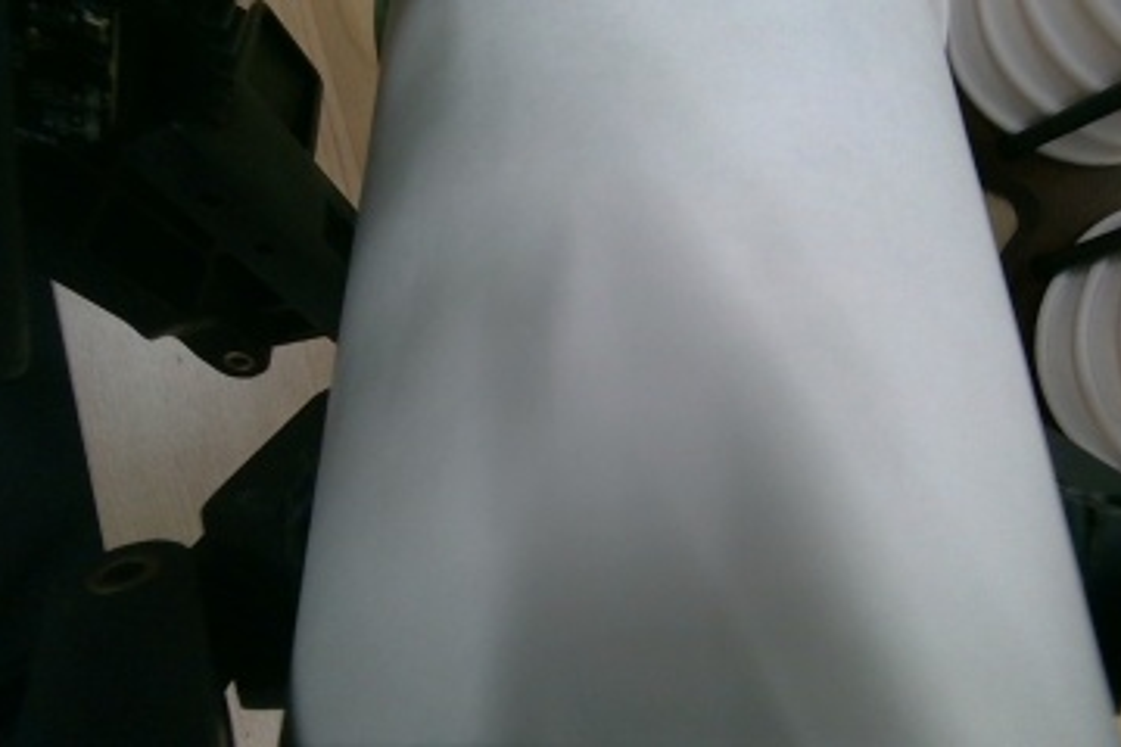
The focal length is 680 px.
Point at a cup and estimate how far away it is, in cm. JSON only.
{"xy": [692, 406], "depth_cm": 5.9}
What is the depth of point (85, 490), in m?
0.186
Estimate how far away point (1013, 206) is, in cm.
21.2
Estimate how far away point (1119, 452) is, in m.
0.181
